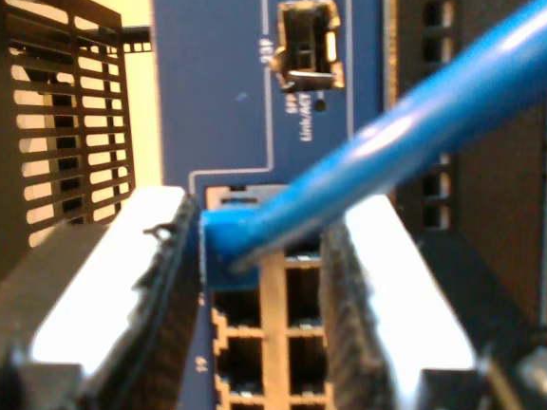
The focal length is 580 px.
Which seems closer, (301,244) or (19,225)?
(301,244)

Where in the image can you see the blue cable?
(421, 114)

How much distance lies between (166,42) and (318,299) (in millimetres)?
59

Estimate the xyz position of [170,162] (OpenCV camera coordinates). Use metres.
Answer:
(-0.021, -0.008, 0.116)

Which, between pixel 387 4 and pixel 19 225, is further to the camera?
pixel 19 225

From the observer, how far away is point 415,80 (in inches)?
3.87

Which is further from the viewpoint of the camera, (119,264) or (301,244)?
(301,244)

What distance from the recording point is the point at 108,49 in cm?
49.5

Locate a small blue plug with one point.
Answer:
(219, 256)

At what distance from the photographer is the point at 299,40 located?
10.9 cm

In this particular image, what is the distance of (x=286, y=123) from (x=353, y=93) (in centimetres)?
1.4

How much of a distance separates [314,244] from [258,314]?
0.02m

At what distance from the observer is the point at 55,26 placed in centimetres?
39.2

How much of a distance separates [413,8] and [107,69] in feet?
1.42

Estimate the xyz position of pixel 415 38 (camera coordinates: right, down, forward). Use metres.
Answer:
(0.024, -0.028, 0.098)

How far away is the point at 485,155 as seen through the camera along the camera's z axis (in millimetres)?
97

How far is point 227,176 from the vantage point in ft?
0.38

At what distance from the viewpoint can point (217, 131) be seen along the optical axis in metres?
0.11

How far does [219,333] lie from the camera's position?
0.12m
